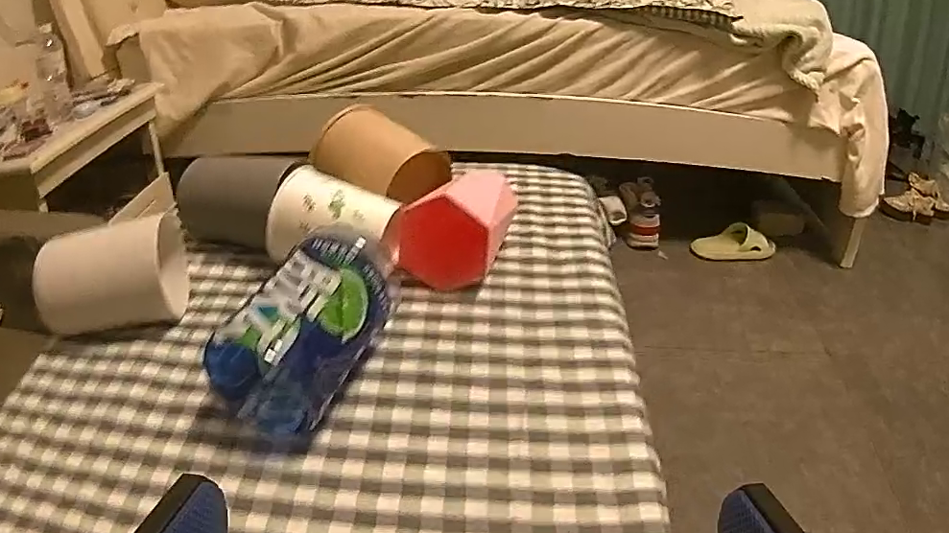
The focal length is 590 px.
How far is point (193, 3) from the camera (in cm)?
139.9
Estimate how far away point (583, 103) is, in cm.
121.5
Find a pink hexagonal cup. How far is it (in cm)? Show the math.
Location: (452, 232)
Opposite edges: (435, 189), (483, 277)
Apparent size = √((483 - 435)² + (277 - 189)²) = 100 px
Actual size ≈ 6.4 cm
Distance from the camera = focal length · actual size / apparent size = 590 · 6.4 / 100 = 37.8 cm
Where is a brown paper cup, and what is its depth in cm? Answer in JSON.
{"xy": [361, 145], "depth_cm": 42.8}
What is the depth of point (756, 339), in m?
1.159
